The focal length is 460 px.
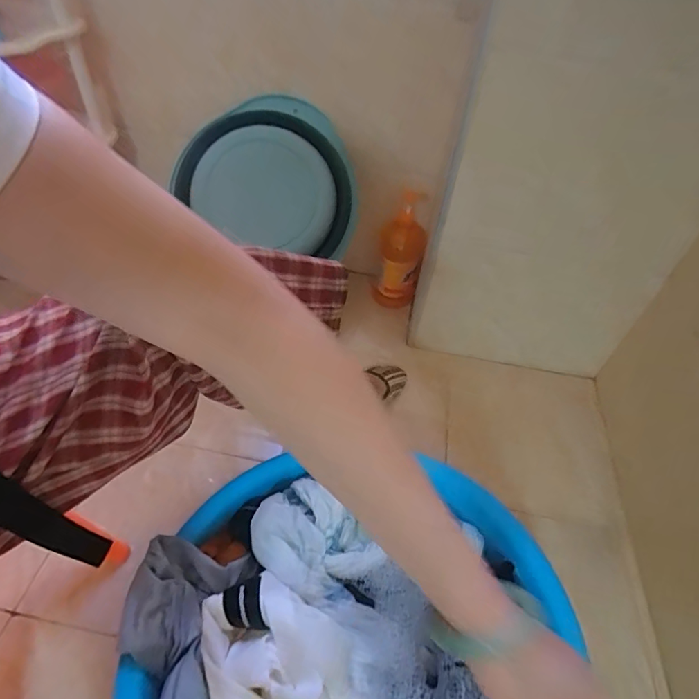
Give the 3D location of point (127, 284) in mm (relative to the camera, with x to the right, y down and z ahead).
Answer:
(-98, -29, 202)

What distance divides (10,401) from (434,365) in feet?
2.603

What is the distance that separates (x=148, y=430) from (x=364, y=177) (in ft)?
2.627

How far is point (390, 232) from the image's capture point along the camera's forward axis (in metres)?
1.009

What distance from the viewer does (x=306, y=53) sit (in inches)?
37.41

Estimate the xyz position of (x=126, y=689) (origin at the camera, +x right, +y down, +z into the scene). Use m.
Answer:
(-0.222, 0.339, 0.454)

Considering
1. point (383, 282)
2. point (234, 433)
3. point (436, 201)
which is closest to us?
point (234, 433)

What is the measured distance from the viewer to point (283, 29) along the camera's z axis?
93.5 cm

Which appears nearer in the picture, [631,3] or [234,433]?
[631,3]

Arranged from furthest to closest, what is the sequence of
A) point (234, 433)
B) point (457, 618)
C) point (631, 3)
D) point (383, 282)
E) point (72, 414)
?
point (383, 282)
point (234, 433)
point (631, 3)
point (72, 414)
point (457, 618)

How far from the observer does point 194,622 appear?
0.511 meters

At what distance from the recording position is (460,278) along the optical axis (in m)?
0.938

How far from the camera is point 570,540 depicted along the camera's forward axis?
772mm

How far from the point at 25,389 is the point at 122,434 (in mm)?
92

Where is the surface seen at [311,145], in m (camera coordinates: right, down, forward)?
(-0.074, -0.392, 0.877)

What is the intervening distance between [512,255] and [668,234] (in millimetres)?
285

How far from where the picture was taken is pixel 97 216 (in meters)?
0.181

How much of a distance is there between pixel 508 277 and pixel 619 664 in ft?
2.120

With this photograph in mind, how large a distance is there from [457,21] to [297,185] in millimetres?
391

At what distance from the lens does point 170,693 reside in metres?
0.455

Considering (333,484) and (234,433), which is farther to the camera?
(234,433)

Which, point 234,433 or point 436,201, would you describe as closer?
point 234,433

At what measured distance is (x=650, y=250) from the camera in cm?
84.1
